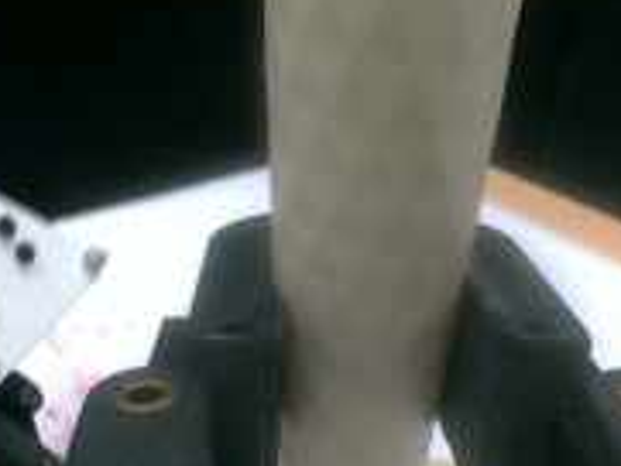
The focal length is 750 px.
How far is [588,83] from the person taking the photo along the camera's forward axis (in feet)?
4.53

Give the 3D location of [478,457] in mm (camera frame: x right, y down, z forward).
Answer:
(19, 25, 83)

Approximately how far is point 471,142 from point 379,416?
0.04 meters

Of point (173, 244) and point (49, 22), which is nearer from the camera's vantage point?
point (173, 244)

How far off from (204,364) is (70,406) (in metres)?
0.26

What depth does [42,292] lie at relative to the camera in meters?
0.16

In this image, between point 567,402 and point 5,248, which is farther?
point 5,248

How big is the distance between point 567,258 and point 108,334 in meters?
0.28

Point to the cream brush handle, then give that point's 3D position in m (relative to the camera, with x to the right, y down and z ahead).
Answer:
(392,104), at (0.007, -0.012, 0.069)

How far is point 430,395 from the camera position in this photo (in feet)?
0.31

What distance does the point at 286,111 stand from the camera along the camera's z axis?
0.07 meters

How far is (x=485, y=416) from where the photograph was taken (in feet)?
0.26

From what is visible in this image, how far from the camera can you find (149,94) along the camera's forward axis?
820mm

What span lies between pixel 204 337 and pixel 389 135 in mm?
28

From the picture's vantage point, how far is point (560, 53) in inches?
53.60

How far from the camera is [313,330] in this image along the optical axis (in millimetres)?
86

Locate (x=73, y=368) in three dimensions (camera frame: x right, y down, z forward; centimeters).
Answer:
(-10.9, 6.3, 34.0)

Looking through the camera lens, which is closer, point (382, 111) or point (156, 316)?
point (382, 111)
